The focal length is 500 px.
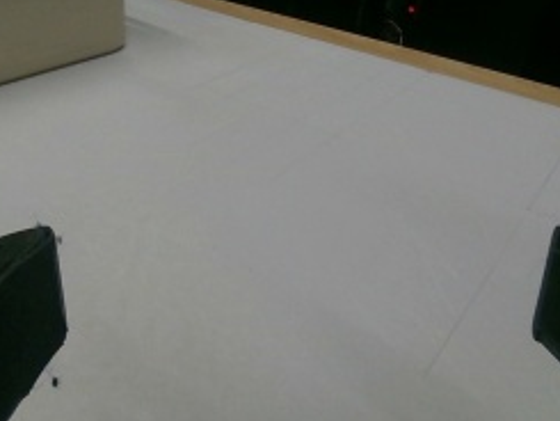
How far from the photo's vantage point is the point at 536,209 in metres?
0.270

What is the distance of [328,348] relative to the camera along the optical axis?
186 mm

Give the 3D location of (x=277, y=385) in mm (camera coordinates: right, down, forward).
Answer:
(-1, 61, 172)

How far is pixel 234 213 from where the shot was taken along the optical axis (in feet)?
0.824

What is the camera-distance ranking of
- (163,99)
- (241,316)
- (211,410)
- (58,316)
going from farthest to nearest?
(163,99), (241,316), (211,410), (58,316)

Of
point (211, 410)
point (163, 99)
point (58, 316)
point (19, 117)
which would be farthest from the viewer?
point (163, 99)

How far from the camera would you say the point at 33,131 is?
0.307 m

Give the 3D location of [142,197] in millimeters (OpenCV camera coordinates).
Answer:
(-72, -6, 257)

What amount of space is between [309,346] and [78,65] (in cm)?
32.0

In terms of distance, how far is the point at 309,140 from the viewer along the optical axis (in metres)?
0.317

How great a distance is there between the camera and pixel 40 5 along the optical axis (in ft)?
1.171

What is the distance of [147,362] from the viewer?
0.176 meters

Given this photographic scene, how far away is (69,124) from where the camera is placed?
1.040 feet

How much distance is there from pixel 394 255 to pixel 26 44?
30.7cm

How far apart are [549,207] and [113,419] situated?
0.791ft

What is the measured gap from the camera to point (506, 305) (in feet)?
0.693

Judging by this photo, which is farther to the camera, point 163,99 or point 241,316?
point 163,99

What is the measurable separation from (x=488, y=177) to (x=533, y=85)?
216 mm

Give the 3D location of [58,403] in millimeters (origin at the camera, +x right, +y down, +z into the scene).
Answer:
(-74, 65, 160)

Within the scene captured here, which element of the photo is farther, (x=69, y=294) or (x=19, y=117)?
(x=19, y=117)

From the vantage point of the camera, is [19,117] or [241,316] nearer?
[241,316]

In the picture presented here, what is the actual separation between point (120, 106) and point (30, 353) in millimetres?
292

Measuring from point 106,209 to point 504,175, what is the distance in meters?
0.225
